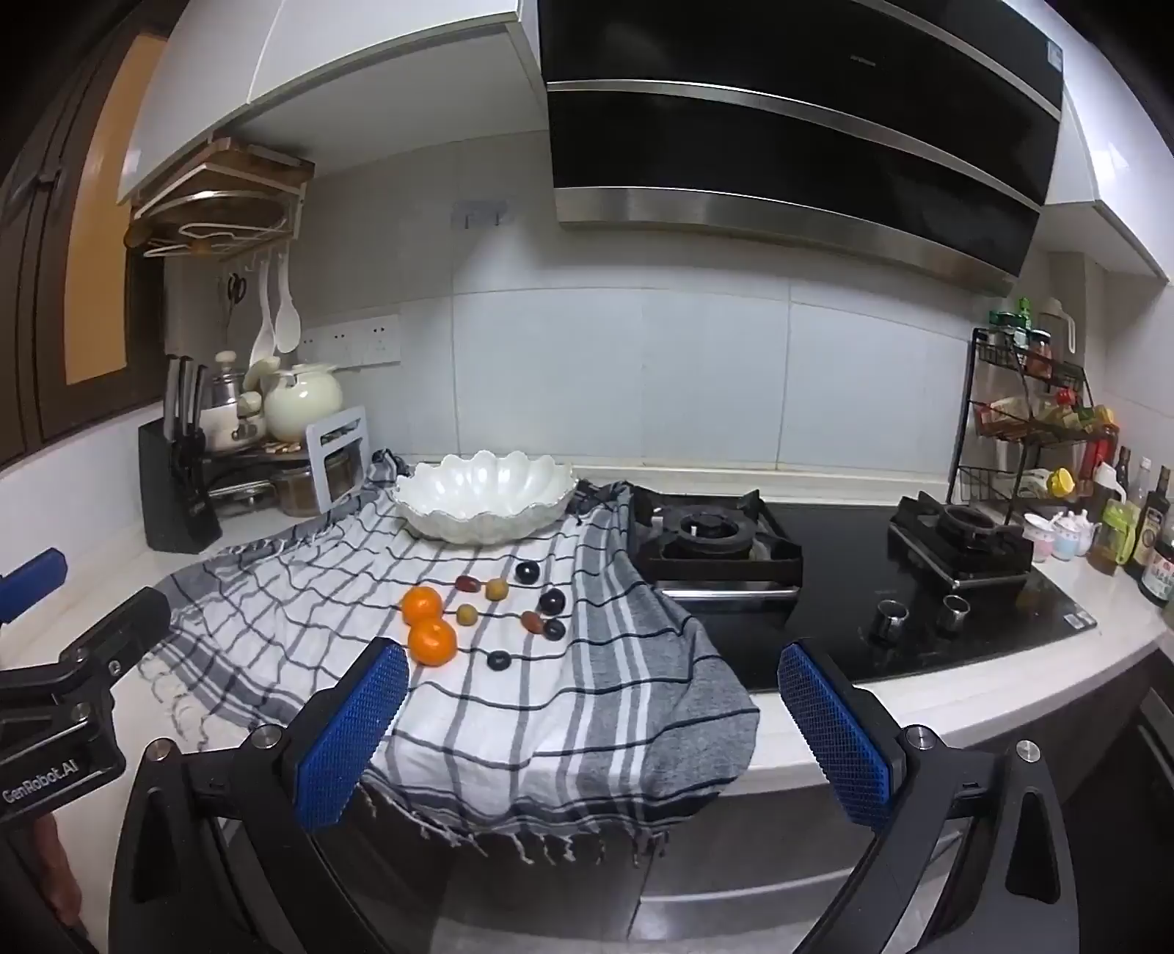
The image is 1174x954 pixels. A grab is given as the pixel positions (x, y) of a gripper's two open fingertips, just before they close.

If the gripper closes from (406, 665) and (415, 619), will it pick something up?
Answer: No

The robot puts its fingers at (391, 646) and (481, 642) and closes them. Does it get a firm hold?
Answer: Yes

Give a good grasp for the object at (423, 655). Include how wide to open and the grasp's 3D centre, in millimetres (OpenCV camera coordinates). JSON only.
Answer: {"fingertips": [[393, 655], [477, 647]], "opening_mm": 82, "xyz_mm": [-147, 136, 386]}

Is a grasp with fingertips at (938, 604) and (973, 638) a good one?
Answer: Yes

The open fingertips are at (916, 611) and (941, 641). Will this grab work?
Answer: No

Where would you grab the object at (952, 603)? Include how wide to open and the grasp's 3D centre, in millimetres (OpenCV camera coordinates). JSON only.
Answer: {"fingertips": [[930, 612], [969, 631]], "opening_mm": 59, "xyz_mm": [415, 136, 392]}

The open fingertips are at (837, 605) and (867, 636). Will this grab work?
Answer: No

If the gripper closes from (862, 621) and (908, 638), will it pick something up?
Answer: Yes

